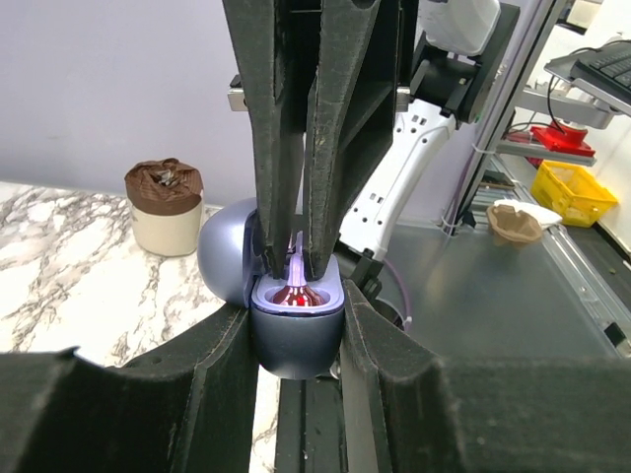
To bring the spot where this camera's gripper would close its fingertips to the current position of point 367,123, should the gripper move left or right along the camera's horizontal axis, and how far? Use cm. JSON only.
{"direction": "right", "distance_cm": 2.6}

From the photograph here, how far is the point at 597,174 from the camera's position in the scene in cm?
260.3

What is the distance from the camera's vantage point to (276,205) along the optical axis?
114 millimetres

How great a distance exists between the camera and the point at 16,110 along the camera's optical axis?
0.662m

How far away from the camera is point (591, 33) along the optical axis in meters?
2.854

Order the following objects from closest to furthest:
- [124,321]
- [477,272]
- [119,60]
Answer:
[124,321] < [119,60] < [477,272]

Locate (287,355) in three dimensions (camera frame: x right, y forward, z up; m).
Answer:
(-0.008, 0.103, -0.030)

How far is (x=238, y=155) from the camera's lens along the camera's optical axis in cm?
72.5

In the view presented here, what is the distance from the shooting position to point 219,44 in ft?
1.969

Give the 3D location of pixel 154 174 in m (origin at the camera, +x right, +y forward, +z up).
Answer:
(-0.241, 0.565, 0.097)

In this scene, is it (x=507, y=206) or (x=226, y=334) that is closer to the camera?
(x=226, y=334)

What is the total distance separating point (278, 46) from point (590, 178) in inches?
122.89

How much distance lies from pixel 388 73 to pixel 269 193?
0.071 m

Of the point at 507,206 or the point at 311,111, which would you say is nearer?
the point at 311,111

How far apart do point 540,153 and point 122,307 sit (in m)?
1.242

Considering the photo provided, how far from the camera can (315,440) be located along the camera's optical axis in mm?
57

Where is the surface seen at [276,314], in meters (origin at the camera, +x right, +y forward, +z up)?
(-0.011, 0.105, -0.020)

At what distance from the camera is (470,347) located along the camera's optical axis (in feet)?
1.898

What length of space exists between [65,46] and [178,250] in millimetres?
364

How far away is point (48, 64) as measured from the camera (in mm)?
614

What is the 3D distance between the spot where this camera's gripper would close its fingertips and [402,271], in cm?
56.0

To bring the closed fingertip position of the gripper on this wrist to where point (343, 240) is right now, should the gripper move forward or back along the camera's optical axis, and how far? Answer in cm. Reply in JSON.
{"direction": "forward", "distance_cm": 32.6}

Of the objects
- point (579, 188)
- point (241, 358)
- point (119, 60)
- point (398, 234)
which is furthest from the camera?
point (579, 188)

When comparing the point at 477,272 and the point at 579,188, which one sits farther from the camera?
the point at 579,188

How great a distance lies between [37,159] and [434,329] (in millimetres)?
776

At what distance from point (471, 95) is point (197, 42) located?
422 millimetres

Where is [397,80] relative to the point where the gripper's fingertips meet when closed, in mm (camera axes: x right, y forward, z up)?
(38, 2, 82)
